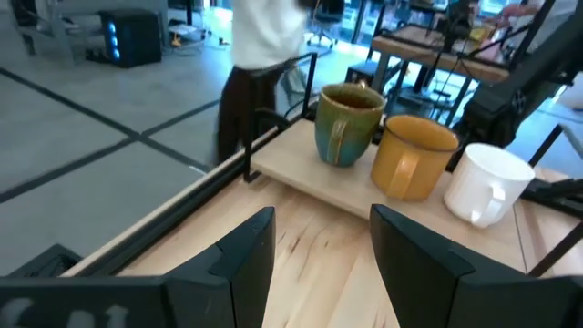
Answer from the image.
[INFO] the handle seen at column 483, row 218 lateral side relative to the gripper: right
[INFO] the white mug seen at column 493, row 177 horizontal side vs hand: right
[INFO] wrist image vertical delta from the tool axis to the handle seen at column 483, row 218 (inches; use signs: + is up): -5.2
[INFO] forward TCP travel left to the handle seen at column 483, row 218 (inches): 9.1
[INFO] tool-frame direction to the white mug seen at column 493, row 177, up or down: down
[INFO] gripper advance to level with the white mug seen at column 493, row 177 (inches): 9.5
